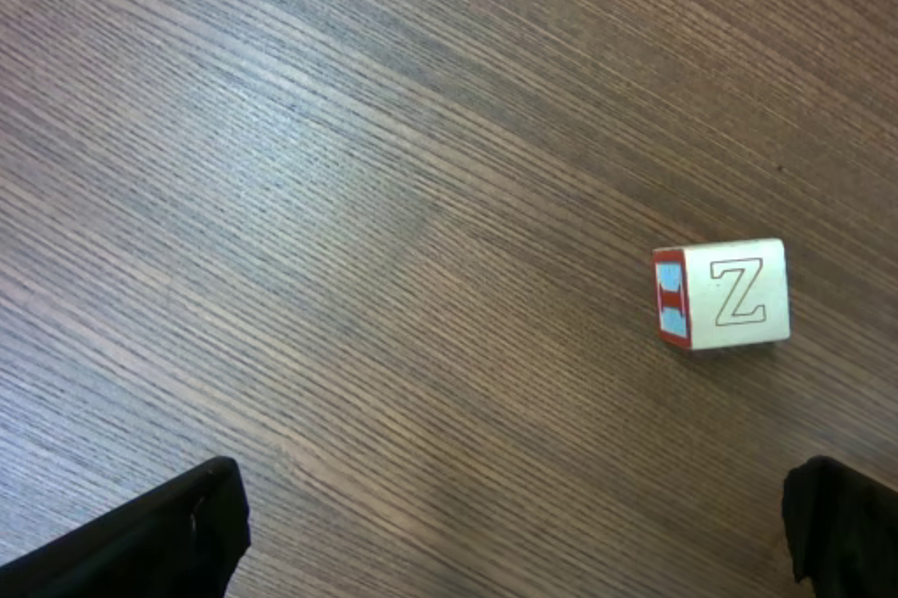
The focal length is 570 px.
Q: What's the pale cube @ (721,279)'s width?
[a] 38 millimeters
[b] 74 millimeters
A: a
